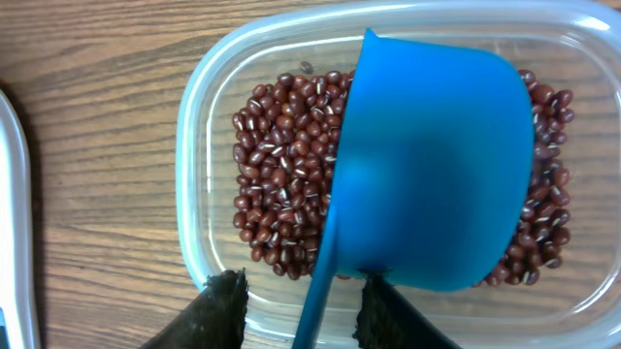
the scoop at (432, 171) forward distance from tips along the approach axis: 0.01 meters
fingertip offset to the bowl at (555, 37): 0.12 meters to the right, 0.07 meters up and 0.10 meters forward
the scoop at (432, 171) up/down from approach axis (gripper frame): 0.03 meters up
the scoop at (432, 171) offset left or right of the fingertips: 0.04 meters to the right
